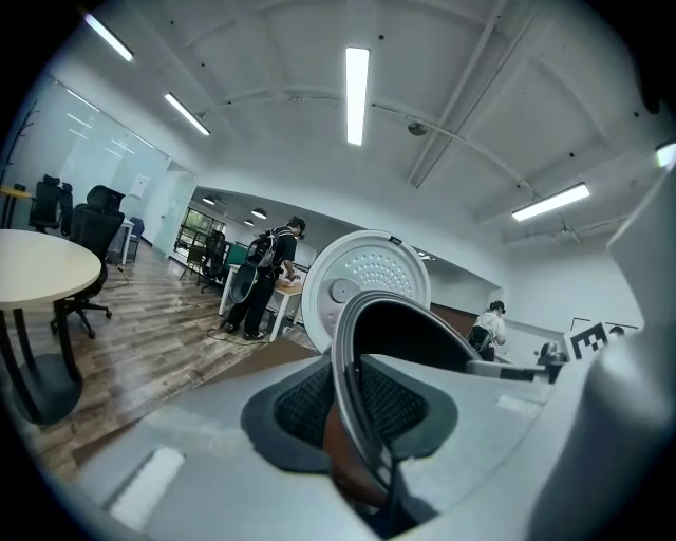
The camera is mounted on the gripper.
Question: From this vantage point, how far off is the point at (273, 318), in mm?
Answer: 2005 mm.

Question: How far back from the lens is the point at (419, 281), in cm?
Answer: 31.7 cm.

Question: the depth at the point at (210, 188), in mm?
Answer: 3028 mm.

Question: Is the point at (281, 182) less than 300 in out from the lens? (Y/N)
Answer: Y.

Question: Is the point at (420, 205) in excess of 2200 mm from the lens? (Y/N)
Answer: Y.

